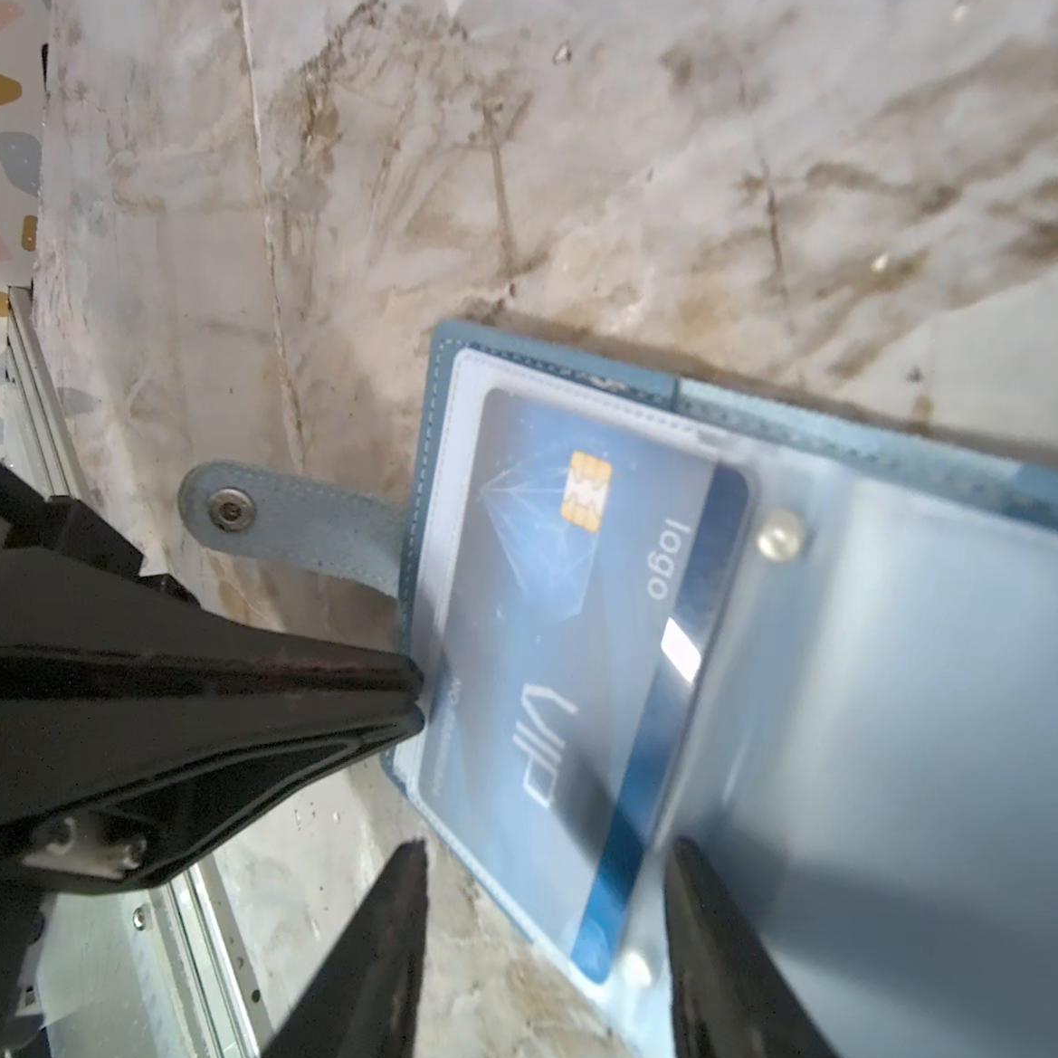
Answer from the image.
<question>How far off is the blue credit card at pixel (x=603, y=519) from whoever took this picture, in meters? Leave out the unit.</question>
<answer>0.097</answer>
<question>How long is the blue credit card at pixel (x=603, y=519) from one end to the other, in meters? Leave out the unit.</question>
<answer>0.084</answer>
